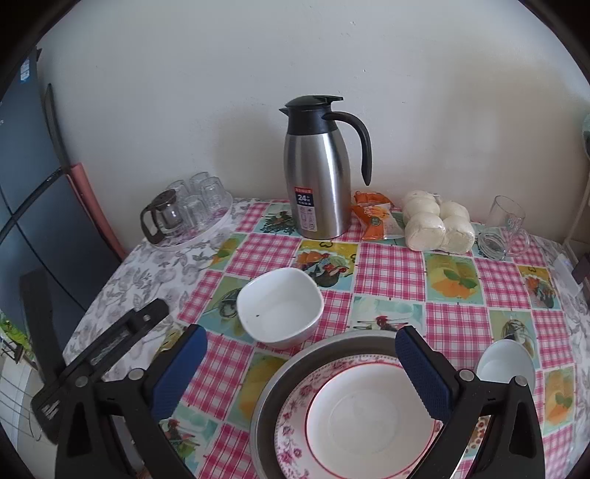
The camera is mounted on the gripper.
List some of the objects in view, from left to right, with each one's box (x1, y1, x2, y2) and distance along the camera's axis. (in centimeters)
glass teapot: [140, 189, 184, 245], 50.8 cm
clear glass cup: [166, 180, 190, 202], 57.9 cm
clear glass cup: [182, 195, 212, 230], 50.8 cm
clear glass cup: [189, 171, 210, 195], 57.4 cm
clear glass cup: [199, 176, 231, 218], 55.0 cm
small white bowl: [237, 268, 324, 349], 35.3 cm
round metal tray: [250, 331, 396, 479], 21.0 cm
pink floral plate: [275, 354, 441, 479], 20.2 cm
orange snack bag: [351, 191, 404, 240], 43.7 cm
white steamed bun pack: [402, 190, 475, 254], 34.6 cm

